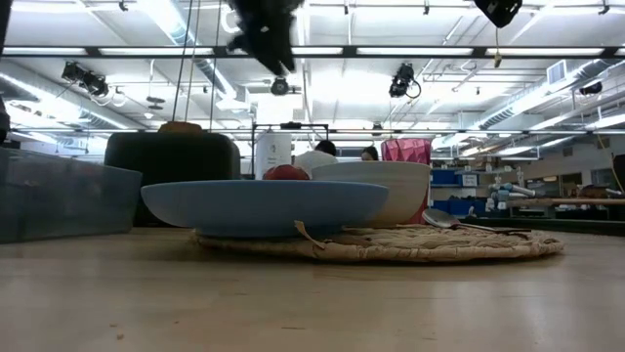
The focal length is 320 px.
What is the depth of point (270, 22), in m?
0.47
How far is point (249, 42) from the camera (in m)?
0.52
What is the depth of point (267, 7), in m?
0.43
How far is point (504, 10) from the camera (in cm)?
41.5
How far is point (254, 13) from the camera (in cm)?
46.6
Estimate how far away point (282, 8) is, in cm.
41.5
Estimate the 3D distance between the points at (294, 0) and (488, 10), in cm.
25.6
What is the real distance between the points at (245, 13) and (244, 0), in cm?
1.7
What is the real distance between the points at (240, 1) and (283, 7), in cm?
9.3
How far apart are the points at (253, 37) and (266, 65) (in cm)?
4.8
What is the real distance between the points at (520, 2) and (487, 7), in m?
0.04
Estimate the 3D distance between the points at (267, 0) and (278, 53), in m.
0.07
